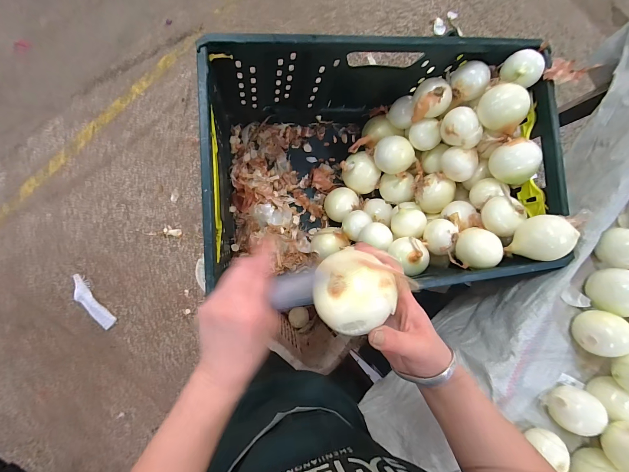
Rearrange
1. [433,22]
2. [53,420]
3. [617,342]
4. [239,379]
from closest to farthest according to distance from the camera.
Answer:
[239,379]
[617,342]
[53,420]
[433,22]

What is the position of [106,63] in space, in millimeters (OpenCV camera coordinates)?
(-907, -750, 1233)

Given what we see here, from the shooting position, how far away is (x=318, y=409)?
1.404 feet

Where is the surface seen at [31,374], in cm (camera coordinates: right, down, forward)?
(-108.4, 53.0, 108.4)

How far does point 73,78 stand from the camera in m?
1.180

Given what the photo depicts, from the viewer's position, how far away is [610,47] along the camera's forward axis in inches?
28.88

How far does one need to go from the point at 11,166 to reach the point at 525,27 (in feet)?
8.014

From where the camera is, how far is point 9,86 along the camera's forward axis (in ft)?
3.827

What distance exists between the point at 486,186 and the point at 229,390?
1.843 ft

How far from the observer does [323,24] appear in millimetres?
1371

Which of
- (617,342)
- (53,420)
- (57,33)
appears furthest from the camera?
(57,33)

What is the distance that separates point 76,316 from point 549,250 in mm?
1492

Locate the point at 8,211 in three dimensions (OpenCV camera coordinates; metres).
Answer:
(-1.202, -0.096, 1.114)

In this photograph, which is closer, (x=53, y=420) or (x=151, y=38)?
(x=53, y=420)

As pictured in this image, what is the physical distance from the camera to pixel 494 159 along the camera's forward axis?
20.74 inches

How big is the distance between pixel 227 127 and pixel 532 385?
0.760m

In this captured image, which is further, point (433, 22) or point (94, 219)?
point (433, 22)

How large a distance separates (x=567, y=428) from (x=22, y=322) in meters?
1.652

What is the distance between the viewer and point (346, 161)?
26.13 inches

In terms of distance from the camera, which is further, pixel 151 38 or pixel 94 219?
pixel 151 38

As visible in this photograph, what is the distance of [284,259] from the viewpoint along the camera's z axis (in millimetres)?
671

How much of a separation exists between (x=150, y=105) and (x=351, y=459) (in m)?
1.451

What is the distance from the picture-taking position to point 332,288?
0.241m
